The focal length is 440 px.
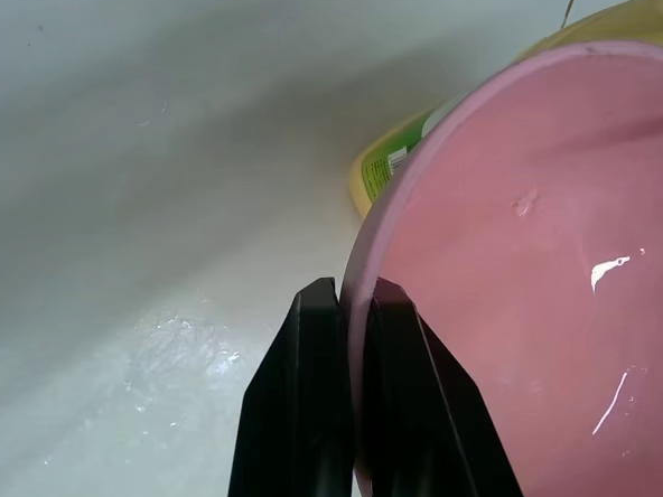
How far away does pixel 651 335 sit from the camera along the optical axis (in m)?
0.151

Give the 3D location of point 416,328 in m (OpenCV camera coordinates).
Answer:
(0.013, 0.013, 0.070)

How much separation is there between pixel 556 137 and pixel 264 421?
0.107 meters

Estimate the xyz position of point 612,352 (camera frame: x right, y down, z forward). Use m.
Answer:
(0.096, 0.036, 0.151)

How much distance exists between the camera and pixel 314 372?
0.208ft

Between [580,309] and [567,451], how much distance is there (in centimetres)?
4.8

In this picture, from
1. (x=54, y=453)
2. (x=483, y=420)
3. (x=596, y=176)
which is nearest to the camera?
(x=483, y=420)

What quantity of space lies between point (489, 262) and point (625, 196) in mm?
49

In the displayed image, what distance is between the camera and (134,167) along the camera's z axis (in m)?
0.228

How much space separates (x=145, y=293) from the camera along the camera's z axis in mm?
228

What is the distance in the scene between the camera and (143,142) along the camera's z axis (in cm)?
23.1

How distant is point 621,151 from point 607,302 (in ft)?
0.168

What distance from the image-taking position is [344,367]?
0.211 feet

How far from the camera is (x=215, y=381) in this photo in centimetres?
24.1

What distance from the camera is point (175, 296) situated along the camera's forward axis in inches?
9.20

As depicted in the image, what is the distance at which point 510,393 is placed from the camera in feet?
0.468

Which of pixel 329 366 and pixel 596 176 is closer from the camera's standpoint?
pixel 329 366

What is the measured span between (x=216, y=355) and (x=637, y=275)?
0.645 feet

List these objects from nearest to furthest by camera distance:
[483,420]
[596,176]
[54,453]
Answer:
[483,420]
[596,176]
[54,453]

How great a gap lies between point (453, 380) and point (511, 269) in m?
0.083

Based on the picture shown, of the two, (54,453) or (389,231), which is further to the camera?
(54,453)

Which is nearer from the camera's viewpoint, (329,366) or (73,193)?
(329,366)

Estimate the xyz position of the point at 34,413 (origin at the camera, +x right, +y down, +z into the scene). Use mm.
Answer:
(-143, 79, 207)
